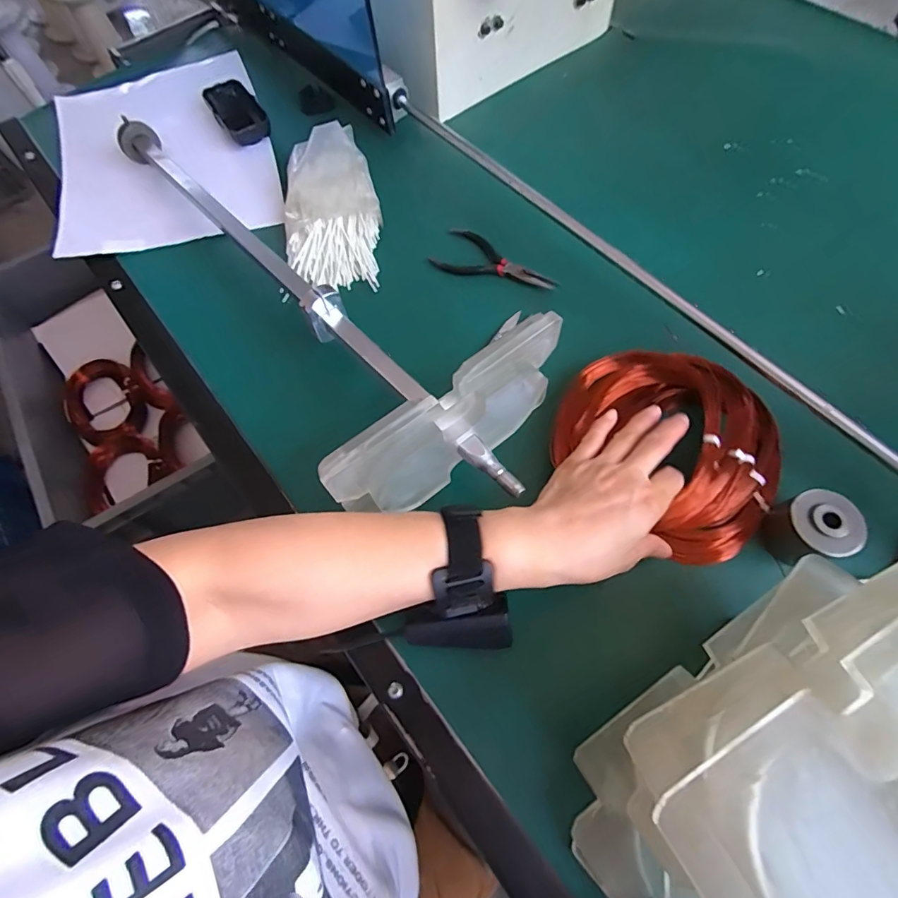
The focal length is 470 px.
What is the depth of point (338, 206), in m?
0.495
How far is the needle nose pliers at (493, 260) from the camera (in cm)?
49.0
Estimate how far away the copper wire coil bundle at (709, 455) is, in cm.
38.0
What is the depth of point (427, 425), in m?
0.321
